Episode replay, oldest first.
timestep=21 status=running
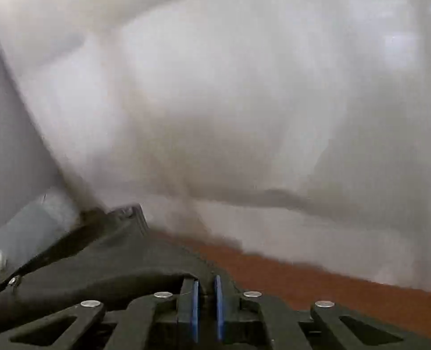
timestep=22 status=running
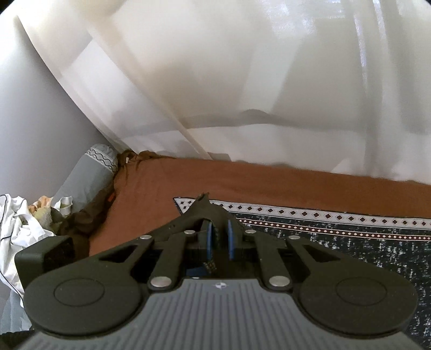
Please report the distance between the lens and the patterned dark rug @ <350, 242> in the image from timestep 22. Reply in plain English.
The camera is 27.4 centimetres from the patterned dark rug @ <350, 242> in the image from timestep 22.
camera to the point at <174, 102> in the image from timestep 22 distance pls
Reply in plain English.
Maybe 41.8 centimetres.
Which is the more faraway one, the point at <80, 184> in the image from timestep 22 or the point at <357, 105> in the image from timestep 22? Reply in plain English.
The point at <80, 184> in the image from timestep 22, it's more distant.
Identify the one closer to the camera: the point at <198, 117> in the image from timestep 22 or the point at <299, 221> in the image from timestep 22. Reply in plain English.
The point at <299, 221> in the image from timestep 22 is the nearer one.
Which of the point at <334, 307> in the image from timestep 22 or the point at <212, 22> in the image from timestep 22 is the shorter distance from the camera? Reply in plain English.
Should be the point at <334, 307> in the image from timestep 22.
